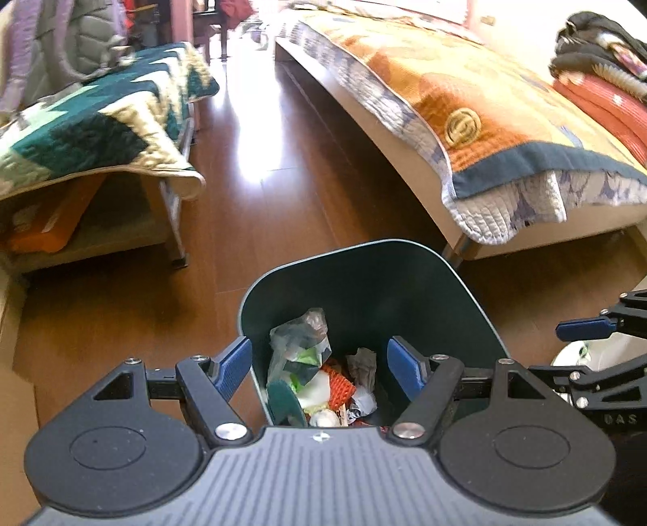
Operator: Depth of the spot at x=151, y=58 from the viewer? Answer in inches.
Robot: 23.0 inches.
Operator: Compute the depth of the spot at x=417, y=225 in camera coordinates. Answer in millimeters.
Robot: 796 millimeters.
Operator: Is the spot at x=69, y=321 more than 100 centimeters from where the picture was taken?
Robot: No.
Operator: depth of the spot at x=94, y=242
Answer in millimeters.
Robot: 553 millimeters.
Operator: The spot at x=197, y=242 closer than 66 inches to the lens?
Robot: Yes.
